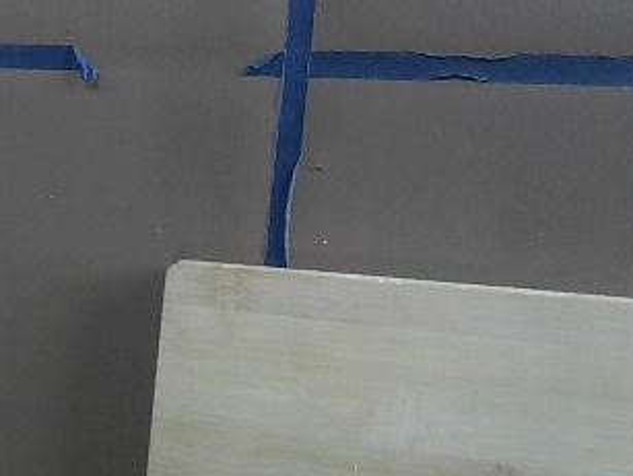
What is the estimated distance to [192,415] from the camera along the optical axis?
329 millimetres

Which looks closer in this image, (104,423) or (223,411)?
(223,411)

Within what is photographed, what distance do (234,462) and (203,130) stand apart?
0.387 feet

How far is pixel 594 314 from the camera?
305 mm

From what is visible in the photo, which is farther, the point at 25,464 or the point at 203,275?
the point at 25,464

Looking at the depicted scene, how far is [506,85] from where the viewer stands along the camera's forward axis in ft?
1.072

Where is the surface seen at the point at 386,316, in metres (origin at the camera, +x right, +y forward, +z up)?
(0.023, 0.318, -0.025)

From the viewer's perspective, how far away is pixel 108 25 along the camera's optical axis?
1.182 feet

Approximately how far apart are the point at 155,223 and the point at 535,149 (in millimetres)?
137

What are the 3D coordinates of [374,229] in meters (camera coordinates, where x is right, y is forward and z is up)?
(0.020, 0.334, 0.003)

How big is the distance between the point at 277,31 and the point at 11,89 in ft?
0.364

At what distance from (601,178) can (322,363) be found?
0.109 metres

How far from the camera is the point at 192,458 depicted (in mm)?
328

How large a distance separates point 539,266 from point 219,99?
0.416 ft

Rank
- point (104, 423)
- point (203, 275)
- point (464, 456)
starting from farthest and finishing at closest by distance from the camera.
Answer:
point (104, 423) > point (203, 275) > point (464, 456)

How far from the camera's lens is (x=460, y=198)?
328mm

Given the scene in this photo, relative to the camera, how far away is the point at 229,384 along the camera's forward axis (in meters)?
0.327

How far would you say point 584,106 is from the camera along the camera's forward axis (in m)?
0.321

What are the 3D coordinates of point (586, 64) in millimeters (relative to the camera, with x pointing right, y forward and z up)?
(89, 321, 58)

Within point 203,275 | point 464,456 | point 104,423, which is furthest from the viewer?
point 104,423

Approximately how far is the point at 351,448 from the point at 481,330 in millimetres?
57

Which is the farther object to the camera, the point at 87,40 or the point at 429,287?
the point at 87,40

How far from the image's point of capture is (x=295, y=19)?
0.344 metres
